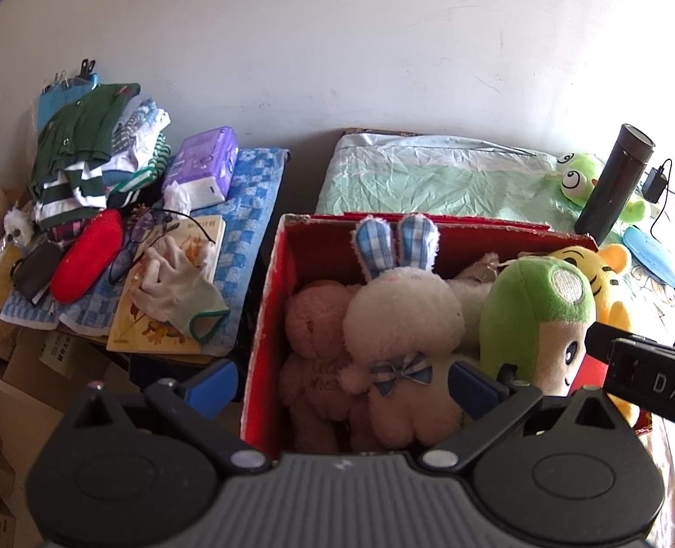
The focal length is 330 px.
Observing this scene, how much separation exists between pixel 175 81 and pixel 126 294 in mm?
459

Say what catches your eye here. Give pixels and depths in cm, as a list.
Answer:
- yellow tiger (608, 277): 18.9 cm
- green frog plush (577, 176): 41.3 cm
- tall black flask (613, 185): 32.2 cm
- red cardboard box (265, 308): 20.7 cm
- pink bear (314, 317): 22.7 cm
- glove (177, 286): 36.0 cm

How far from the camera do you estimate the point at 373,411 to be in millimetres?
210

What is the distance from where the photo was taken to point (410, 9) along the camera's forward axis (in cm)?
39.7

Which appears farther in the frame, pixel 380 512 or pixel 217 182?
pixel 217 182

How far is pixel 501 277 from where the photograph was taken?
173mm

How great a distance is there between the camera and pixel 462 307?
0.201 meters

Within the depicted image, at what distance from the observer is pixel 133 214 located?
0.452 m

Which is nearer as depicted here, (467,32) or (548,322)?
(548,322)

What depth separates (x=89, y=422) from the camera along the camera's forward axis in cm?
6.6

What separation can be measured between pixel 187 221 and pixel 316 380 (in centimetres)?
32.6

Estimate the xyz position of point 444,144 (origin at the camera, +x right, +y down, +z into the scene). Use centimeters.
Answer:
(19.4, -23.8, 54.3)

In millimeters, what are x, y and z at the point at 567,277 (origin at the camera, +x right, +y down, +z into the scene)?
(129, 1, 151)

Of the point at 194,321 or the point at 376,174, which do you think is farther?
the point at 376,174

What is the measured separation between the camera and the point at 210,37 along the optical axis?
46.0 centimetres

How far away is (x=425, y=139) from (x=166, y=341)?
52.3cm

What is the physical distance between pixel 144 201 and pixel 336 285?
1.498 feet

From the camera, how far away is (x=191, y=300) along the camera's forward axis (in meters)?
0.340
